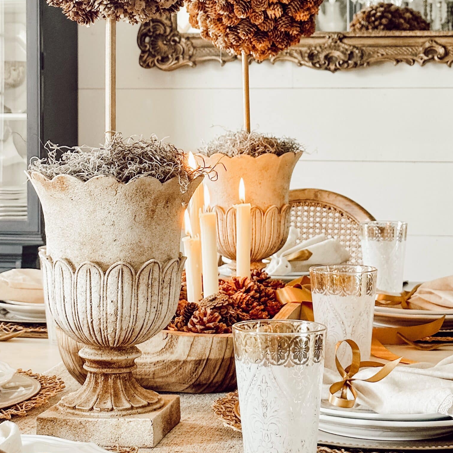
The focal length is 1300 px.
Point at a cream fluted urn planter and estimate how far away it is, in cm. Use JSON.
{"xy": [110, 291], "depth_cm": 132.6}
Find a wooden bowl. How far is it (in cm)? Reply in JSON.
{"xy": [172, 362], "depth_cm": 147.9}
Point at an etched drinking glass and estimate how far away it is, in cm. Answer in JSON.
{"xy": [280, 402], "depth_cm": 117.2}
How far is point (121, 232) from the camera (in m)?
1.325
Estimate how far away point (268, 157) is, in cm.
200.5
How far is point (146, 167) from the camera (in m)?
1.329
